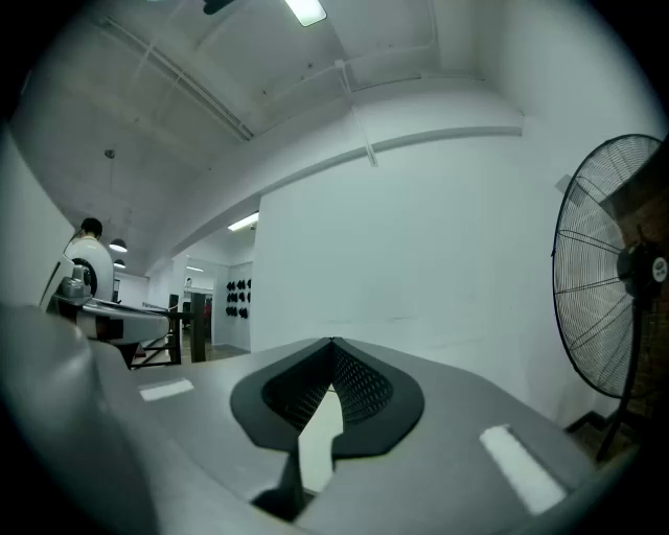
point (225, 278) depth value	395.4 cm.
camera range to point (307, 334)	84.1 cm.
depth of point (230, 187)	160.3 cm.
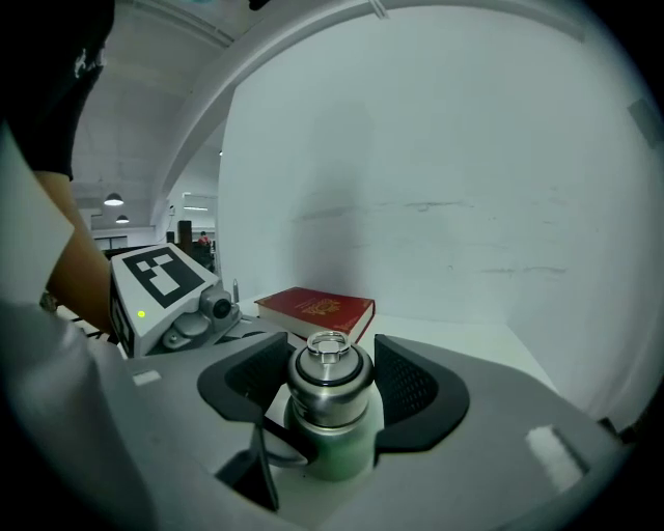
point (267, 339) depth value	8.1 cm.
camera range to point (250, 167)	59.1 cm.
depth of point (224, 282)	80.2 cm.
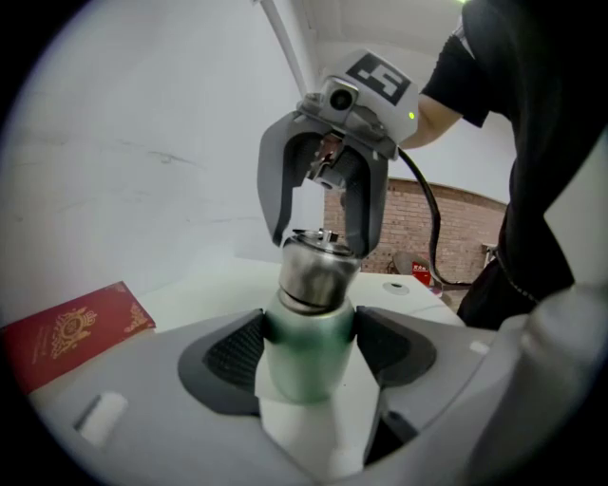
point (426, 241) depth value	132.1 cm.
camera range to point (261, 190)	9.4 cm.
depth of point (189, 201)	29.5 cm.
